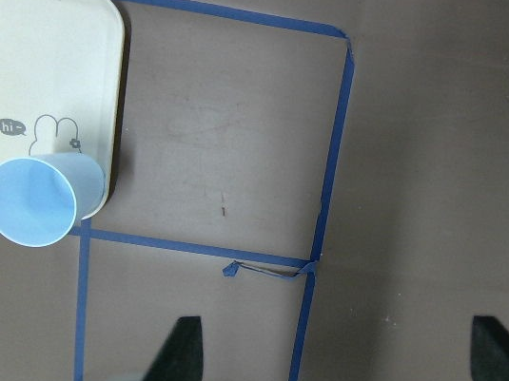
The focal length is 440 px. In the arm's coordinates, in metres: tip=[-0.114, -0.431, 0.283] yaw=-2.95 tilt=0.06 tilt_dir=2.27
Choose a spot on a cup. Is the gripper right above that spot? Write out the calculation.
Cup: pixel (51, 190)
Spot straight below the gripper: (313, 176)
Error right in the image ≈ -0.258 m
Error up in the image ≈ -0.005 m
Image right, in the arm's axes = (cos(yaw), sin(yaw)) = (cos(-2.95), sin(-2.95)) = (-0.982, -0.190)
Image up, in the arm's axes = (-sin(yaw), cos(yaw)) = (0.190, -0.982)
Move = error right × image right + error up × image up = -0.258 × (-0.982, -0.190) + (-0.005) × (0.190, -0.982) = (0.252, 0.054) m
Goal = tip + move = (-0.114, -0.431) + (0.252, 0.054) = (0.138, -0.377) m
Distance to move = √(0.252² + 0.054²) = 0.258 m
Lined up (within 0.02 m)? 0.258 ≥ 0.02, so no
